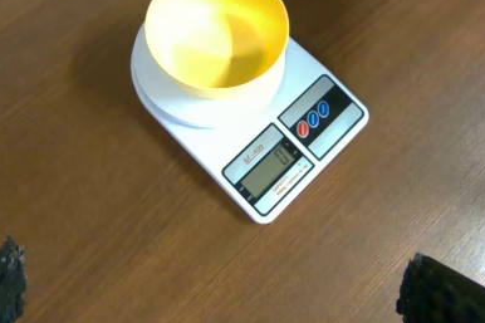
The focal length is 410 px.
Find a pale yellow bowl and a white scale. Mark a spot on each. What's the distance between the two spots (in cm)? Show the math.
Pale yellow bowl: at (216, 16), depth ≈ 39.0 cm
White scale: at (264, 143), depth ≈ 37.3 cm
Gap in the image plane ≈ 12.8 cm
Depth gap = 39.0 - 37.3 = 1.7 cm
Distance = √(gap in the image plane² + depth gap²) = √(12.8² + 1.7²) = 12.9 cm
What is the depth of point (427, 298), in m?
0.089
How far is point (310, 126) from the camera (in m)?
0.381
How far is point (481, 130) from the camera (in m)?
0.403
